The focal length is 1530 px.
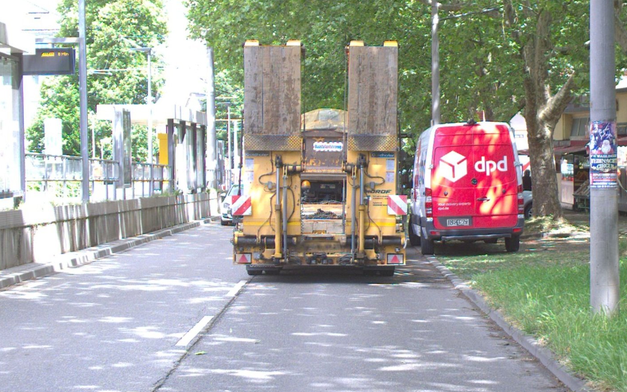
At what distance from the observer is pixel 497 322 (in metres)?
16.6

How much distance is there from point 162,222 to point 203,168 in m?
12.2

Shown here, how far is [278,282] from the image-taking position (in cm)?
2248

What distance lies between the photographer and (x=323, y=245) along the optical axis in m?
21.9

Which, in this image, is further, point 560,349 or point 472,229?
point 472,229

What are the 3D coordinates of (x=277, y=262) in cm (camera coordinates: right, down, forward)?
(-51, 95, 2206)

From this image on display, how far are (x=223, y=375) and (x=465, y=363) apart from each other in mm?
2249

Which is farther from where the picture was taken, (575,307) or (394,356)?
(575,307)

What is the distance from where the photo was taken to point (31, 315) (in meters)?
16.8

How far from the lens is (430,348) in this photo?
14.2 m

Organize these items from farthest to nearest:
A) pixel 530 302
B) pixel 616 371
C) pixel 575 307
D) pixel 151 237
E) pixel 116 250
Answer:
pixel 151 237 → pixel 116 250 → pixel 530 302 → pixel 575 307 → pixel 616 371

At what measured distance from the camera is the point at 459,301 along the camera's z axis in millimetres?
19618

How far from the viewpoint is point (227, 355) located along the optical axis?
13.5 meters

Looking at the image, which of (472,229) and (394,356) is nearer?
(394,356)

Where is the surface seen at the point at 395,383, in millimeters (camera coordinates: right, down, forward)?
(629, 1425, 11685)

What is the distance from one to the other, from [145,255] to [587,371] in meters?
19.4

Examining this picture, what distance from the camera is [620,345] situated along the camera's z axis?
10990 mm

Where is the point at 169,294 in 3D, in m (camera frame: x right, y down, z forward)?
(-1.90, 1.29, 20.21)

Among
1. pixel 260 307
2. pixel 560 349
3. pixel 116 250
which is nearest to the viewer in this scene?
pixel 560 349

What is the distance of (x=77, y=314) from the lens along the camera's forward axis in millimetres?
17128

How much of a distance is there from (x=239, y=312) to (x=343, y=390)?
6546 mm

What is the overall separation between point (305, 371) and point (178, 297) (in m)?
7.31

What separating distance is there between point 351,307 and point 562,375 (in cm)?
664
